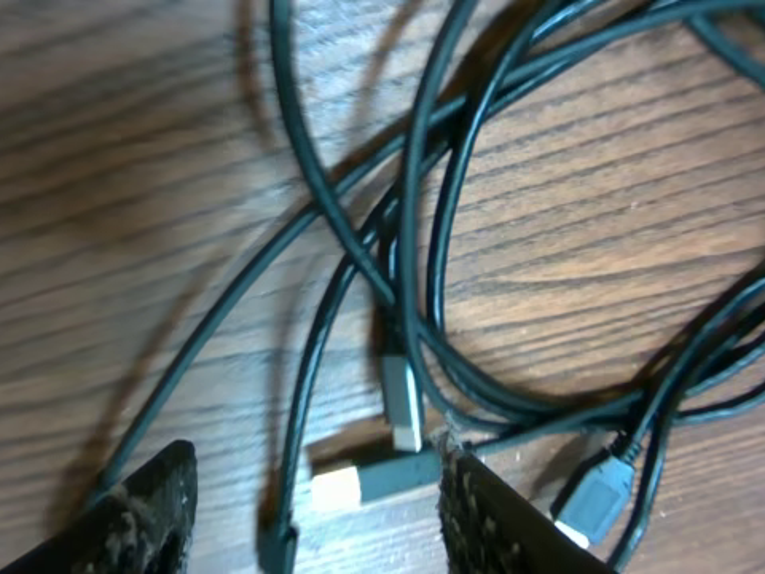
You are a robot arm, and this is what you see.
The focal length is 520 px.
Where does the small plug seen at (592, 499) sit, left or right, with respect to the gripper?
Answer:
Right.
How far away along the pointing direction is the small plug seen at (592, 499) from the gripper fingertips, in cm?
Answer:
About 5.2 centimetres.
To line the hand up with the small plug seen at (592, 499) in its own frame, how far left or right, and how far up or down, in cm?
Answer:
Right 8.9 centimetres and down 6.7 centimetres.
